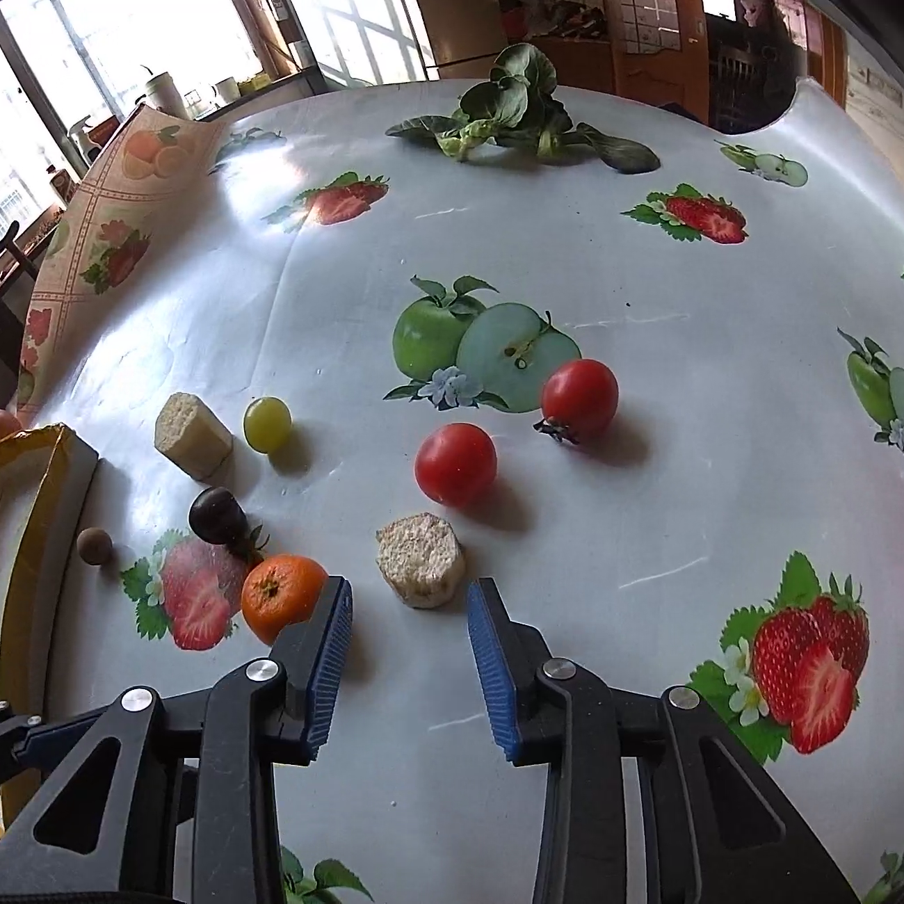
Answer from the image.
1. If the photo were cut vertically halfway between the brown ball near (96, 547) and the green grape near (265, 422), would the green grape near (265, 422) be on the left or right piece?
right
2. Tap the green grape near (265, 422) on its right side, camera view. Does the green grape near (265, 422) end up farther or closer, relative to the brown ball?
closer
